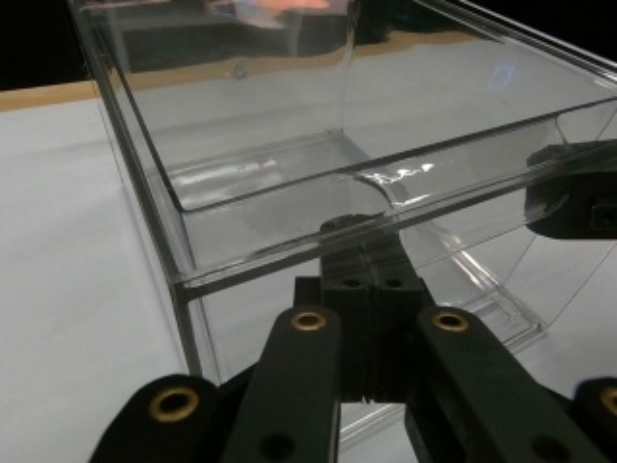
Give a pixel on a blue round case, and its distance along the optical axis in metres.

not visible

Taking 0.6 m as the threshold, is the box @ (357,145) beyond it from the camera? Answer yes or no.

no

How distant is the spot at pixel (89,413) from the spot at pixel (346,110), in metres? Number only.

0.24

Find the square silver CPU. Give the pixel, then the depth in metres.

not visible

